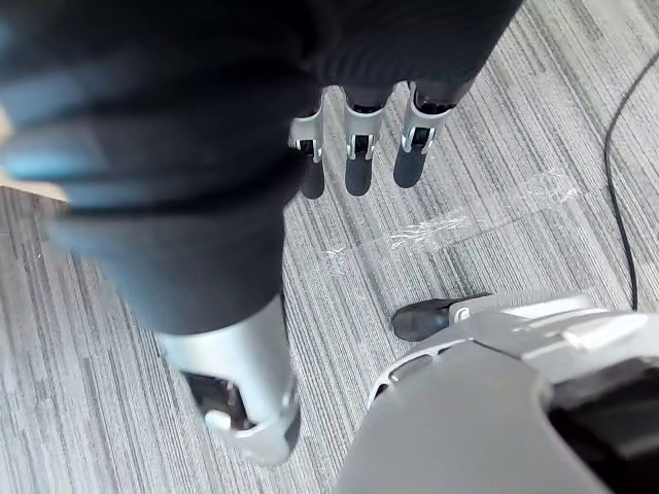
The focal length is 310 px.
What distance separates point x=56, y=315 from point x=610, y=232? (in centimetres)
Roughly 118 centimetres in a straight line.
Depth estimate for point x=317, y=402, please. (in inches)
Close to 24 inches.
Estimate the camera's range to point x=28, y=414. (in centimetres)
Point x=28, y=414 sits about 79 centimetres away.
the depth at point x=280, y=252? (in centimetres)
About 6 centimetres.
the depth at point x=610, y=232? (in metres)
That's 0.50 metres.
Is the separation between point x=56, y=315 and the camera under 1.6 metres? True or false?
true
